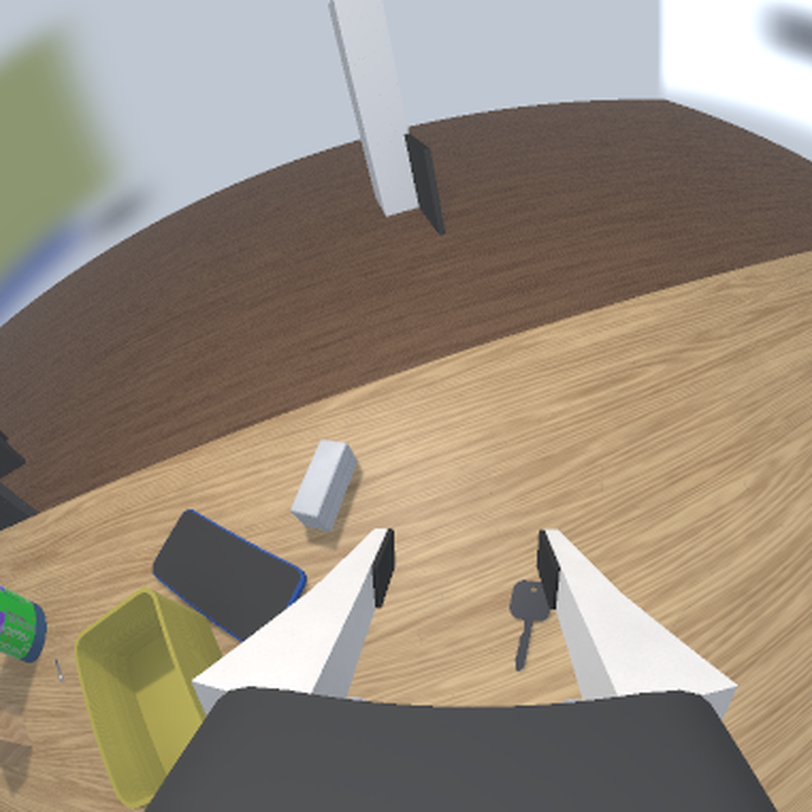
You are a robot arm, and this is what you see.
(1) State whether the block near x=325, y=484 appears left or right of the gripper.
Solution: left
(2) distance left right from fingers to the bin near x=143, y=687? (in m) Number only. Use signs: + is right.
Solution: -0.249
(3) What two moves in the plane at right angles to the fingers would put the TCP in line with the key? (in m) Number only. Positive means right and up.
Solution: 0.038, -0.085
(4) Compared with the jaws, is the phone on the left or the right?
Solution: left
(5) How far left or right should I steer the arm to line up with pixel x=160, y=693? (in m) Number only. Positive means right.
Solution: -0.229
(6) Vertically, in the gripper's view, how far is the phone from the jaws' center line? (in m) Number only. Positive means up.
Solution: -0.089
